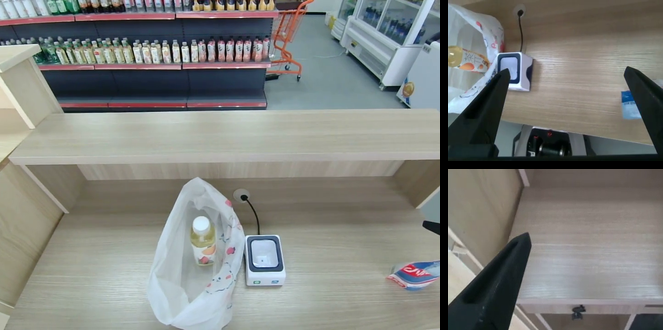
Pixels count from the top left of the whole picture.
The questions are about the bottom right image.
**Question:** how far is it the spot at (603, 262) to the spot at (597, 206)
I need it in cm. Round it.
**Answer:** Around 17 centimeters.

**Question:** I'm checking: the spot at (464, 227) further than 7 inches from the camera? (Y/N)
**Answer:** Y

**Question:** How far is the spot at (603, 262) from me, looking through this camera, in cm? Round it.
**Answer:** It's about 46 centimeters away.

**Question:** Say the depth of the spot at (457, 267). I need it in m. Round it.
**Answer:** 0.45 meters or so.

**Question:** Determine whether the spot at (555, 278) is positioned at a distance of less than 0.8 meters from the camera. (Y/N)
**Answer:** Y

